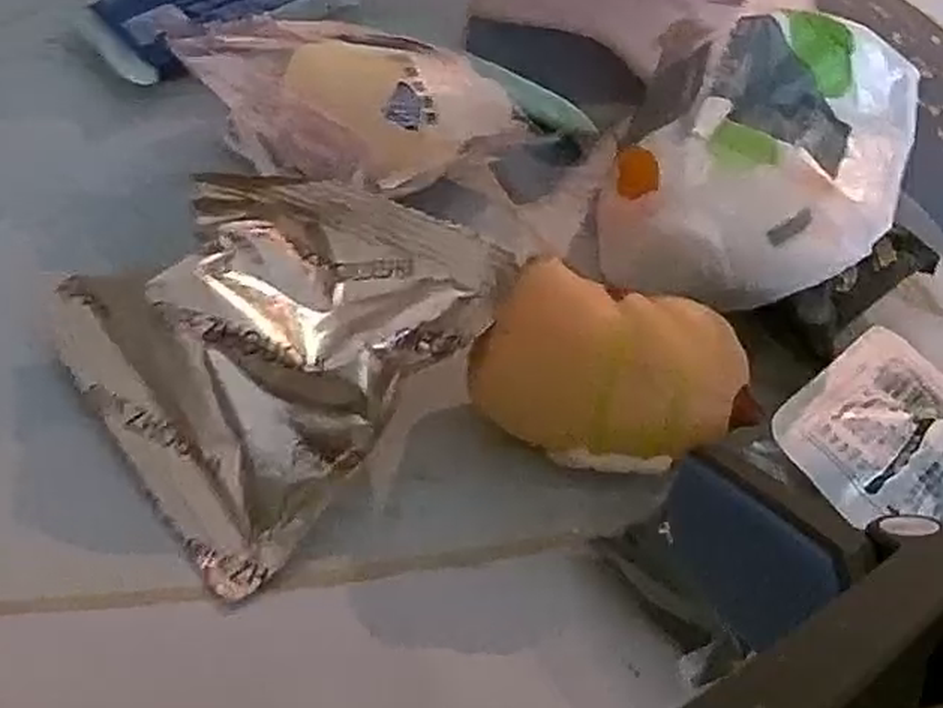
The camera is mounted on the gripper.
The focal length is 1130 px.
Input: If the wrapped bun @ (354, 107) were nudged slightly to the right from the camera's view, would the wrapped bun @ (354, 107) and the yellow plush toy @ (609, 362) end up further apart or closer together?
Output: closer together
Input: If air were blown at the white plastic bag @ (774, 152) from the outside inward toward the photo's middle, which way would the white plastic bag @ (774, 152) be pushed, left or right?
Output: left
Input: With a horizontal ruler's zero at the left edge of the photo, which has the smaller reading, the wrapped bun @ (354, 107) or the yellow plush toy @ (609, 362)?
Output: the wrapped bun
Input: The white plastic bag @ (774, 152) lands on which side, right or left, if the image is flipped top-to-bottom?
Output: right
